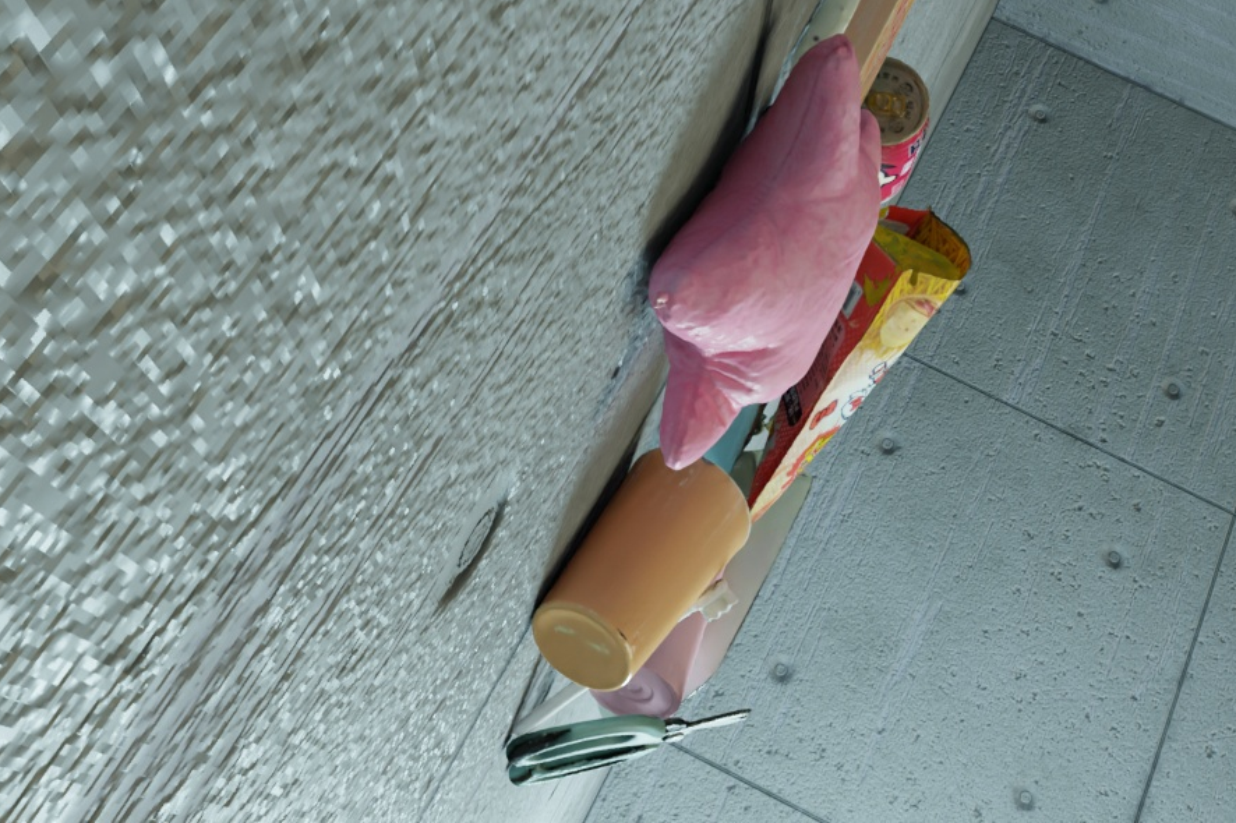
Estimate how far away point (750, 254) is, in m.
0.52
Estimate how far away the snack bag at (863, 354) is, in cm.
77.6
